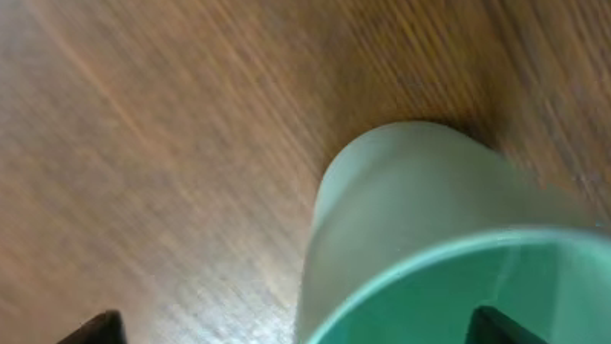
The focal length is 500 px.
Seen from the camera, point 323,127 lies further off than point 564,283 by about 1.2 inches.
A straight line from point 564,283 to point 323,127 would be 3.1 inches long.
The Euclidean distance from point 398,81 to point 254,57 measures 1.7 inches.
